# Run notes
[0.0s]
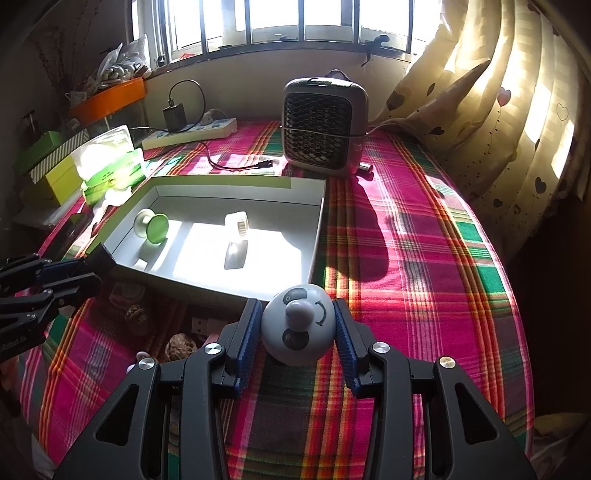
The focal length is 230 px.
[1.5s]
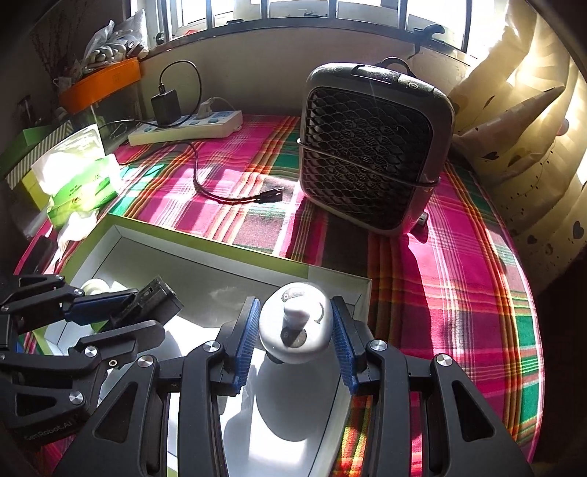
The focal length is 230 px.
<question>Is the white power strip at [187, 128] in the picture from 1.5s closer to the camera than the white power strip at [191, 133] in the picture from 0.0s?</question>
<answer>yes</answer>
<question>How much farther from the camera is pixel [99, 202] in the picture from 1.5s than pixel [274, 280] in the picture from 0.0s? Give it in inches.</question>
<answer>1.4 inches</answer>
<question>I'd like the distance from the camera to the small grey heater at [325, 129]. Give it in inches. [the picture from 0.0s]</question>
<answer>approximately 9.9 inches</answer>
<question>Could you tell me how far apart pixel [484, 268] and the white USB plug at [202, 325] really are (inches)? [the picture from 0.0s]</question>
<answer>approximately 11.2 inches</answer>
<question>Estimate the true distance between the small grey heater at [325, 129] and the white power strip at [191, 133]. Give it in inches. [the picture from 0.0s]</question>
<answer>approximately 13.5 inches</answer>
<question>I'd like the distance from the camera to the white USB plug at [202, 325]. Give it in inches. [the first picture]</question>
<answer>approximately 5.7 inches</answer>
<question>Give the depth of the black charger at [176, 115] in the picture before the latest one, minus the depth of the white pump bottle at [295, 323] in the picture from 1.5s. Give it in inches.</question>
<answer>12.6 inches</answer>
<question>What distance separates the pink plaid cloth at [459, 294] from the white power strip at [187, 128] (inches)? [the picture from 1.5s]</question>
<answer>approximately 17.3 inches</answer>
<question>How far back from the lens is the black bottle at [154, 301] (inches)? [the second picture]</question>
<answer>approximately 4.3 inches</answer>
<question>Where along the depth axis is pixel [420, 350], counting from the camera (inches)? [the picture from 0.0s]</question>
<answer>approximately 5.6 inches</answer>
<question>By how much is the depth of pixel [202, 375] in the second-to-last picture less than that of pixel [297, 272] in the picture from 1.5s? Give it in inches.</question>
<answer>2.9 inches</answer>
